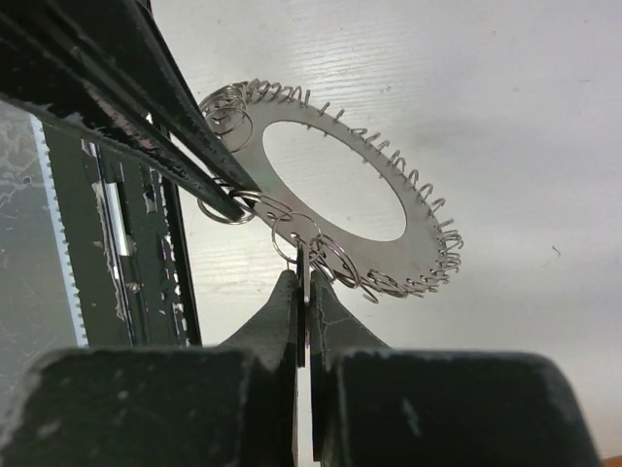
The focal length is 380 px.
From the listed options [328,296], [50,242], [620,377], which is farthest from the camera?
[50,242]

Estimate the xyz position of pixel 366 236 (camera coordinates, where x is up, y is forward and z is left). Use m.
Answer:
(-0.002, 0.313, -0.046)

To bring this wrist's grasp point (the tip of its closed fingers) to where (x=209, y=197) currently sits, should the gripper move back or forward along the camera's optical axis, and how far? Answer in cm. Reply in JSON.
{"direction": "back", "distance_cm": 3.6}

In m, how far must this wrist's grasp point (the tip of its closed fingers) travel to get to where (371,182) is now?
0.17

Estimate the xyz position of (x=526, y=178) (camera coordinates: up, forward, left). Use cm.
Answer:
(4.2, 28.1, -16.1)

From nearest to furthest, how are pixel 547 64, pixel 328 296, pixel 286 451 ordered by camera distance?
pixel 286 451, pixel 328 296, pixel 547 64

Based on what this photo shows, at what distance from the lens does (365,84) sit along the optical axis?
0.962 feet

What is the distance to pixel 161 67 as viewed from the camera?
89 millimetres

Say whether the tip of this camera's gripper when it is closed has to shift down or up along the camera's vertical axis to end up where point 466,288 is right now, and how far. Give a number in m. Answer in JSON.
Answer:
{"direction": "down", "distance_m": 0.026}

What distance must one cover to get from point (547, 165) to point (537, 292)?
9.7cm

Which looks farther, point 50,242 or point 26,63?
point 50,242

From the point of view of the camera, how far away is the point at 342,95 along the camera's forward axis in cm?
29.8

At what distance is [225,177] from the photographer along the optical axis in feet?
0.37

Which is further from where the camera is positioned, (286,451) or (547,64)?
(547,64)

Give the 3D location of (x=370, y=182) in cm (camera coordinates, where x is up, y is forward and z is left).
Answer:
(4.2, 30.5, -4.8)

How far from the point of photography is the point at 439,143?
0.950ft

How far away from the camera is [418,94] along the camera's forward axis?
0.29 meters

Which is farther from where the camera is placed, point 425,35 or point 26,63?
point 425,35

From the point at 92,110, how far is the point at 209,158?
0.03 metres

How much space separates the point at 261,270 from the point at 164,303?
0.10 metres

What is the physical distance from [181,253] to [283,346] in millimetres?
296

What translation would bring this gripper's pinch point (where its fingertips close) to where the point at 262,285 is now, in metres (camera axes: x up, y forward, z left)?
(-0.028, 0.190, 0.041)

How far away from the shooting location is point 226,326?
13.91 inches

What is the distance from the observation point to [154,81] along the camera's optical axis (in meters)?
0.09

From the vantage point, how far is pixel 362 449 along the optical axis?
0.099 ft

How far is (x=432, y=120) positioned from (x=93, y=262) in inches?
13.14

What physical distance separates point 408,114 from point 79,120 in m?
0.25
